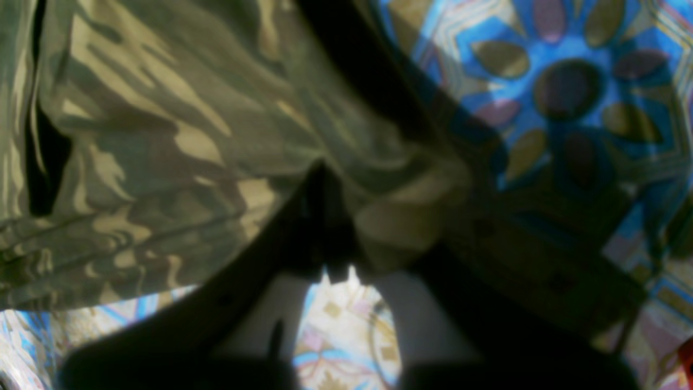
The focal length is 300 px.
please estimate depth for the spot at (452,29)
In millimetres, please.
85 mm
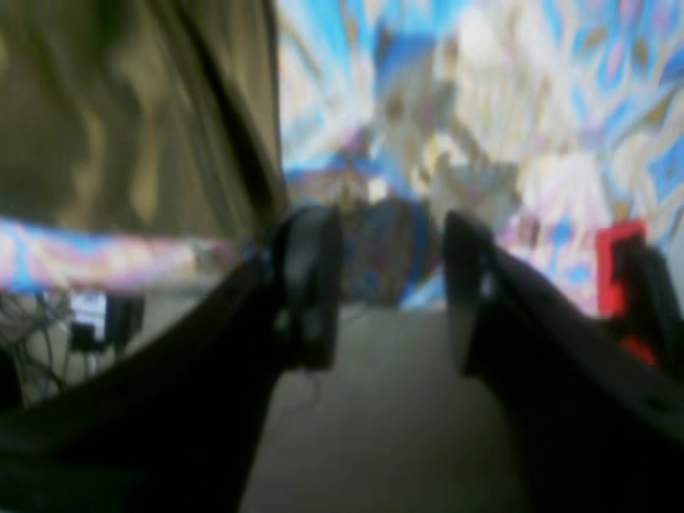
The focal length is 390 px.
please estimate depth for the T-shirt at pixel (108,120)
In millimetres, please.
162 mm
